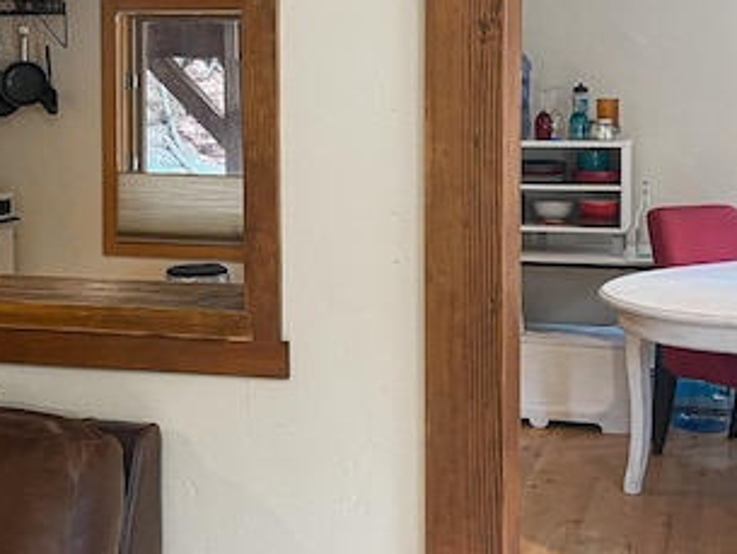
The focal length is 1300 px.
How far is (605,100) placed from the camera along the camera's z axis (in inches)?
229

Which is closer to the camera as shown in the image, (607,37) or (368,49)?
(368,49)

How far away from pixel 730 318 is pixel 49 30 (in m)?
3.81

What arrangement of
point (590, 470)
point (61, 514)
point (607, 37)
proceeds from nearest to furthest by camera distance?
point (61, 514) → point (590, 470) → point (607, 37)

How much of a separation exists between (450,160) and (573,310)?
3.97 metres

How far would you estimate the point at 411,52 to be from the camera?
2.11 metres

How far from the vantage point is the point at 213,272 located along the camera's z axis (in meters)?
5.97

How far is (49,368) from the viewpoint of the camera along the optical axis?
2376 mm

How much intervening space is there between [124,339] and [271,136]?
459 mm

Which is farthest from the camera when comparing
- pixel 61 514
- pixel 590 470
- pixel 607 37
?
pixel 607 37

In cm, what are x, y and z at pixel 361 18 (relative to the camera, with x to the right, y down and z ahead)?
(-1, -43, 213)

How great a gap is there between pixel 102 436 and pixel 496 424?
0.64 meters

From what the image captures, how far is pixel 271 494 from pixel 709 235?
11.1 ft

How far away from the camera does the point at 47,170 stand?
6460 mm

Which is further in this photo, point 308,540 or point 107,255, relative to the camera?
point 107,255

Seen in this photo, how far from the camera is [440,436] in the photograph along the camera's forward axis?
7.07 feet

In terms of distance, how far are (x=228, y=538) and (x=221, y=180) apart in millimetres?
4207

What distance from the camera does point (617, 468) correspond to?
4998 millimetres

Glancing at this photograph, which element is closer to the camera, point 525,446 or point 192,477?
point 192,477

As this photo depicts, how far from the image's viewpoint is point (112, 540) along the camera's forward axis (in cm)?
211

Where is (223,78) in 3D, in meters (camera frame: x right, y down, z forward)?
(-0.72, -0.98, 6.37)

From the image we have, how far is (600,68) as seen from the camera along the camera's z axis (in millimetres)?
5874

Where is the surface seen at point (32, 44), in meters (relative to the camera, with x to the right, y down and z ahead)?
(-1.69, -1.17, 6.38)
